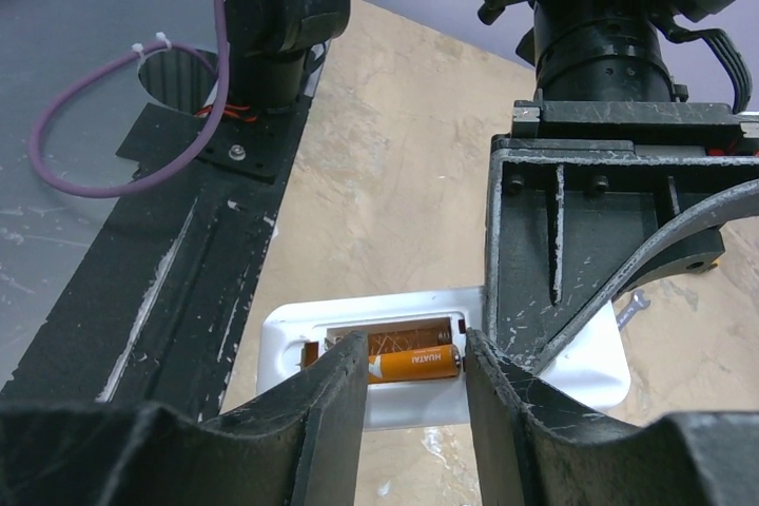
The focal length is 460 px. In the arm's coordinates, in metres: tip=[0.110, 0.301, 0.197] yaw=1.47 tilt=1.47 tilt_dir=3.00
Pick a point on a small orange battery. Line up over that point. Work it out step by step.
Small orange battery: at (428, 363)
Spot straight below the gripper: (405, 354)
Gap right in the picture ≈ 0.007 m
Gap up in the picture ≈ -0.002 m
Picture right, in the arm's axes = (cos(yaw), sin(yaw)) = (cos(1.47), sin(1.47)) = (0.101, 0.995)
Picture up, in the arm's axes = (-sin(yaw), cos(yaw)) = (-0.995, 0.101)
Move = gap right * picture right + gap up * picture up = 0.007 * (0.101, 0.995) + (-0.002) * (-0.995, 0.101) = (0.003, 0.007) m
Goal = tip + move = (0.110, 0.301) + (0.003, 0.007) = (0.113, 0.308) m
Length of the move = sqrt(0.003^2 + 0.007^2) = 0.008 m
Lined up already (within 0.02 m)? 0.008 < 0.02, so yes
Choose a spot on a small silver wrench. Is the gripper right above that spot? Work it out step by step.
Small silver wrench: at (639, 303)
Spot straight below the gripper: (405, 354)
Gap right in the picture ≈ 0.311 m
Gap up in the picture ≈ 0.181 m
Picture right, in the arm's axes = (cos(yaw), sin(yaw)) = (cos(1.47), sin(1.47)) = (0.101, 0.995)
Picture up, in the arm's axes = (-sin(yaw), cos(yaw)) = (-0.995, 0.101)
Move = gap right * picture right + gap up * picture up = 0.311 * (0.101, 0.995) + 0.181 * (-0.995, 0.101) = (-0.149, 0.328) m
Goal = tip + move = (0.110, 0.301) + (-0.149, 0.328) = (-0.039, 0.629) m
Length of the move = sqrt((-0.149)^2 + 0.328^2) = 0.360 m
Lined up (within 0.02 m)? 0.360 >= 0.02, so no
